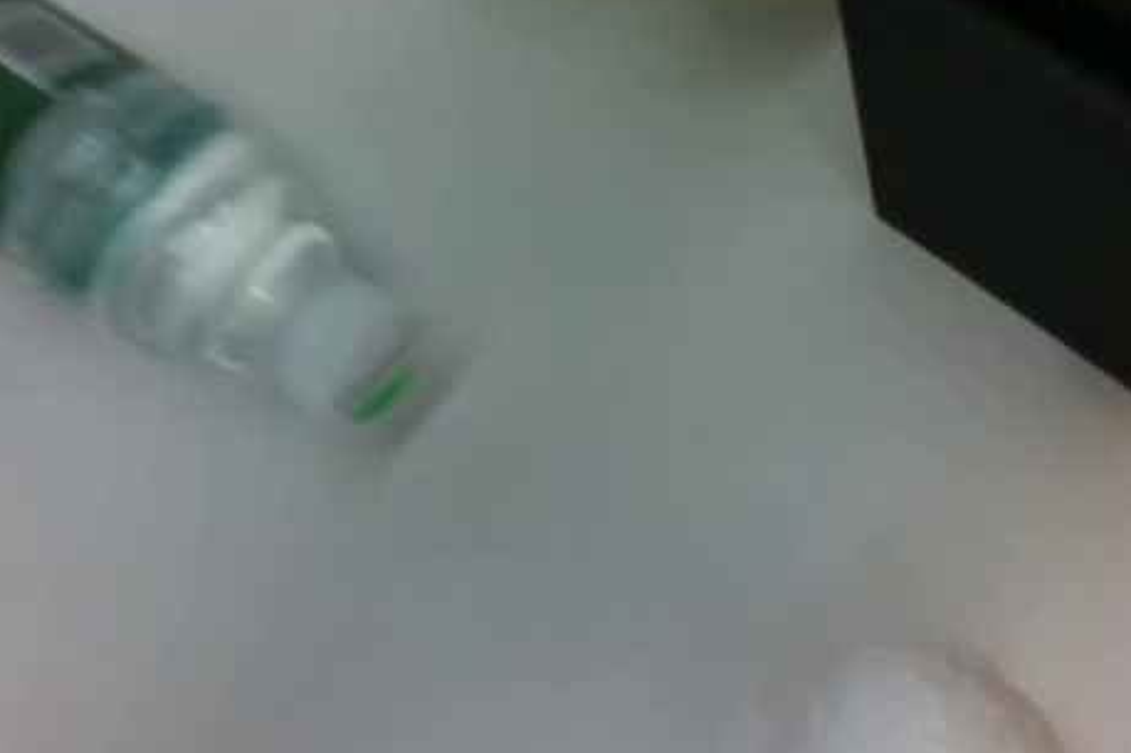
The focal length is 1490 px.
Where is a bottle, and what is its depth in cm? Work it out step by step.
Position in the image: (132, 211)
Edges: (81, 310), (211, 103)
Size in the image = sqrt((211 - 81)^2 + (310 - 103)^2) = 244 px
Real size ≈ 5.7 cm
Depth = focal length * real size / size in the image = 1490 * 5.7 / 244 = 34.8 cm
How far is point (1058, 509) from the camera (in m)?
0.303
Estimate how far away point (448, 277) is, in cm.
36.6
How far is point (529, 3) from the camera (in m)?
0.400
